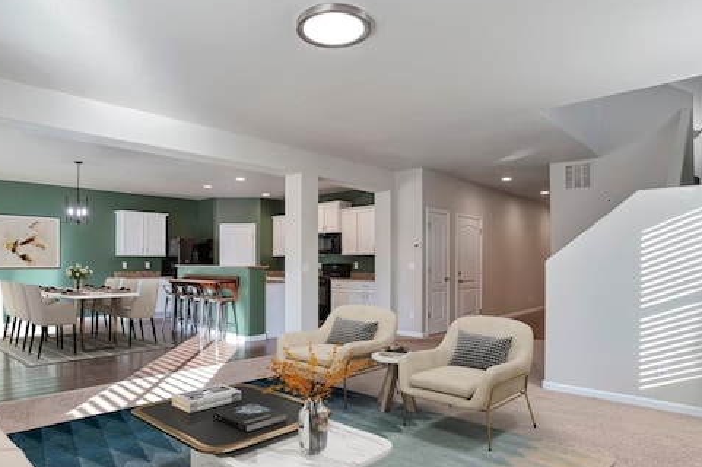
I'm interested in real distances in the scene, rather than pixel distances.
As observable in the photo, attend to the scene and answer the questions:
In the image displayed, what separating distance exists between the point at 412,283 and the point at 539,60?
4.51m

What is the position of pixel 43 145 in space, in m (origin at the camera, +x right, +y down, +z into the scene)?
(-3.96, -1.13, 5.83)

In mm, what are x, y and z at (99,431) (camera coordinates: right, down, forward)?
(-1816, 1431, 3196)

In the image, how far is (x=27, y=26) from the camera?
110 inches

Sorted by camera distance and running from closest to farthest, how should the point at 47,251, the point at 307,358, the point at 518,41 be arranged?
the point at 518,41 < the point at 307,358 < the point at 47,251

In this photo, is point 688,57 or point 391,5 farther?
point 688,57

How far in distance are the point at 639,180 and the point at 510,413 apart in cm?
446

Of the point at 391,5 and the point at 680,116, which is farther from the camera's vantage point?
the point at 680,116

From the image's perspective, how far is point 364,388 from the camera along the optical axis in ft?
14.7

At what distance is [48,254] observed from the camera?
870cm

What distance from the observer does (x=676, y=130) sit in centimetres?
642

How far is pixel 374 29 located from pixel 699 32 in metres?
2.11

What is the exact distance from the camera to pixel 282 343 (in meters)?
4.15

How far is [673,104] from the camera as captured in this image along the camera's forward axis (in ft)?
22.6

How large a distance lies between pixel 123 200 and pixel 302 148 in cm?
586

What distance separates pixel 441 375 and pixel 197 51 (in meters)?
2.86

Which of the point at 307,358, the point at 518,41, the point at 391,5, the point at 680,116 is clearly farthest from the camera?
the point at 680,116

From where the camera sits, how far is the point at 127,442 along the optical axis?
300 cm

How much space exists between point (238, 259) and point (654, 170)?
7.90m

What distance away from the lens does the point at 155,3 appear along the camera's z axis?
259 centimetres

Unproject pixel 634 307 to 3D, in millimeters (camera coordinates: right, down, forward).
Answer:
(2525, 667, 4233)

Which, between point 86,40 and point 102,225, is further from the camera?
point 102,225

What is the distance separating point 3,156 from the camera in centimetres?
644
